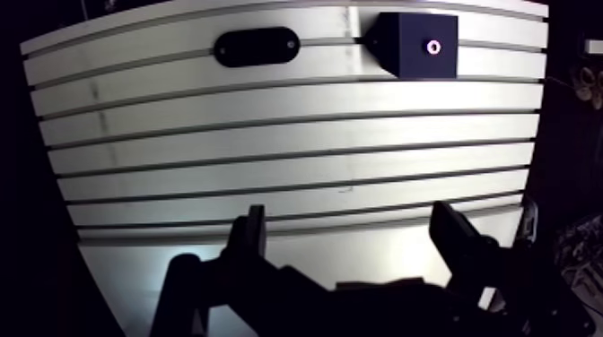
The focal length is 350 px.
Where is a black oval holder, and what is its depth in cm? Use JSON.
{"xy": [257, 47], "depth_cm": 38.9}
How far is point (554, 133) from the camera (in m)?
1.511
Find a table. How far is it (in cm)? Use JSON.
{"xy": [296, 134], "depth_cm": 45.6}
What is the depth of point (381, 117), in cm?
45.1
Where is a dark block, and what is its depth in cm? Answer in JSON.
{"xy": [418, 46], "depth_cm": 33.9}
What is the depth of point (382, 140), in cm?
46.3
